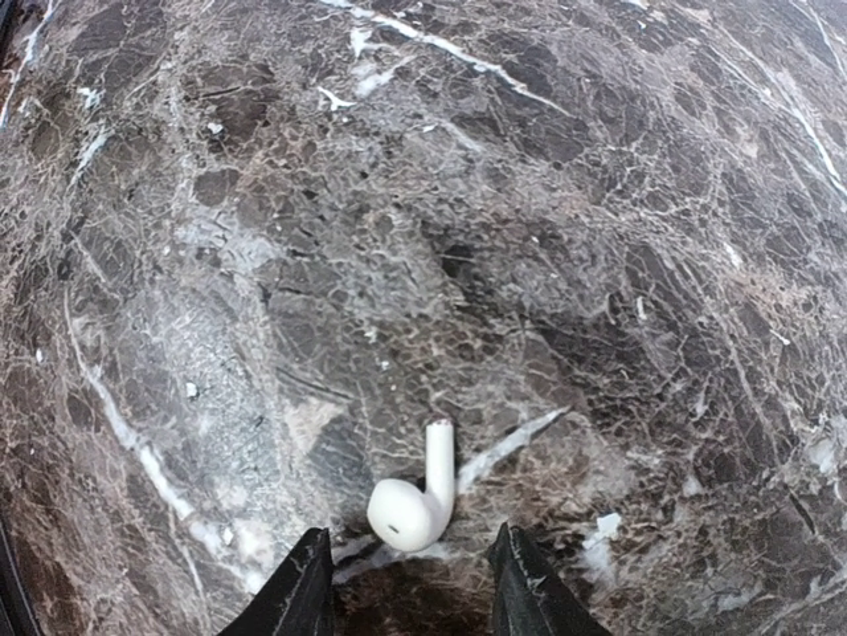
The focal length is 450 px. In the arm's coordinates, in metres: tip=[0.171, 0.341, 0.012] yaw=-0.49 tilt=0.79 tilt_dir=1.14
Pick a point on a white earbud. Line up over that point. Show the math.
White earbud: pixel (406, 517)
Going straight down, the gripper lands at: (412, 549)
Error right in the picture ≈ -0.001 m
Error up in the picture ≈ 0.008 m
Picture right, in the arm's axes = (cos(yaw), sin(yaw)) = (cos(-0.49), sin(-0.49)) = (0.882, -0.471)
Picture up, in the arm's axes = (-sin(yaw), cos(yaw)) = (0.471, 0.882)
Move = error right × picture right + error up × picture up = -0.001 × (0.882, -0.471) + 0.008 × (0.471, 0.882) = (0.003, 0.008) m
New position = tip + move = (0.171, 0.341) + (0.003, 0.008) = (0.174, 0.349) m
Length of the move = √(0.003² + 0.008²) = 0.009 m
Lined up before the move (within 0.02 m)? 0.009 < 0.02, so yes
